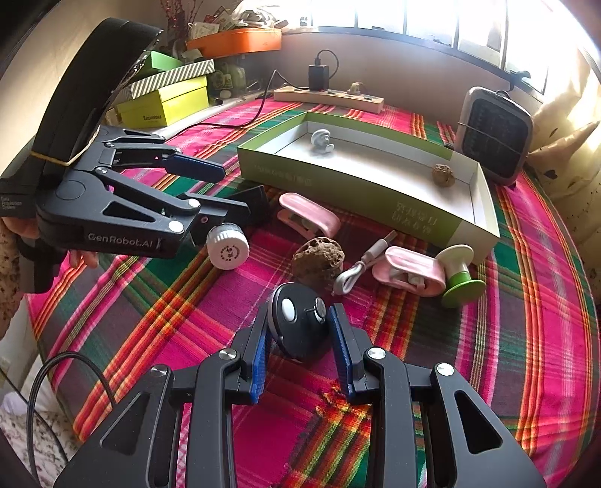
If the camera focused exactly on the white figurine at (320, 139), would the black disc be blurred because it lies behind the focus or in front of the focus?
In front of the focus.

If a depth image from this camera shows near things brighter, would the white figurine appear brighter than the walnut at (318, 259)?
No.

